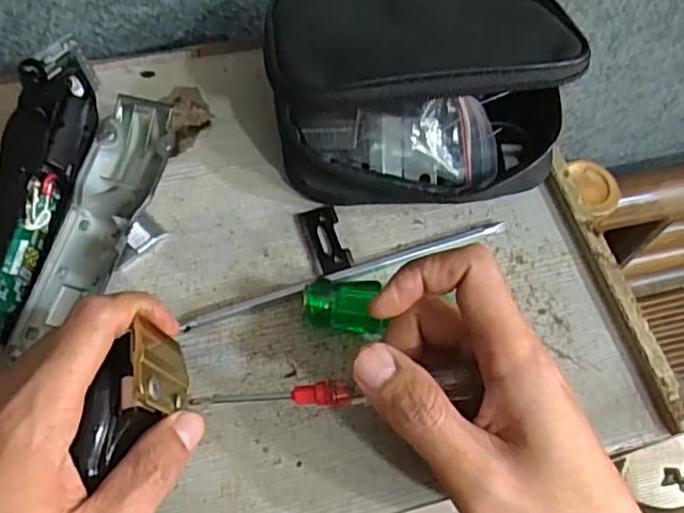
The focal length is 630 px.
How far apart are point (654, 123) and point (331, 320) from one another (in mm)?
573

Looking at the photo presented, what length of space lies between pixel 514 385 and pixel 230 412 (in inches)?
5.55

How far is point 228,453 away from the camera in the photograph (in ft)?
0.982

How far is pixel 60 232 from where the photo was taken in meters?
0.331

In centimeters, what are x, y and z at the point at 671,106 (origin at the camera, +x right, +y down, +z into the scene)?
(36.3, -16.6, 69.2)

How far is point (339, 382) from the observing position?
266 millimetres

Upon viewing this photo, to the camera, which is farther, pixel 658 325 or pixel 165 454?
pixel 658 325

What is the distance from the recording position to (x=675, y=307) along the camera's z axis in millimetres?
1037

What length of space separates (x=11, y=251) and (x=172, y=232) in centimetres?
8.1

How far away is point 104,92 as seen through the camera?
382mm

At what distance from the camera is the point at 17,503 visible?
209 mm

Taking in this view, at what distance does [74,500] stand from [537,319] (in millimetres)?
238

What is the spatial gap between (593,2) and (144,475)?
49.8 cm

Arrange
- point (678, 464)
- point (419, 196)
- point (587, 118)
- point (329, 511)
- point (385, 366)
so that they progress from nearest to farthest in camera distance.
point (385, 366), point (329, 511), point (419, 196), point (587, 118), point (678, 464)

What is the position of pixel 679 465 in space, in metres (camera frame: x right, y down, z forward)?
(0.428, 0.265, 0.805)

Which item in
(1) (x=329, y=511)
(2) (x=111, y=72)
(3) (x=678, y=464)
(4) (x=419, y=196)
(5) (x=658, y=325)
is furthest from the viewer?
(5) (x=658, y=325)

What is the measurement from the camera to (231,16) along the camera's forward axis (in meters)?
0.437

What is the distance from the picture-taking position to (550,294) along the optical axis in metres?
0.347

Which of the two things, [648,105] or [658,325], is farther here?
[658,325]

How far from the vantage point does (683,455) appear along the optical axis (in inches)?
31.68

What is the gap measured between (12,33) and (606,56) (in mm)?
500

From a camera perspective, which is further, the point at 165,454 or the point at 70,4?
the point at 70,4

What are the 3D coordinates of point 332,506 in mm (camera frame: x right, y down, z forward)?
(-4, 115, 292)
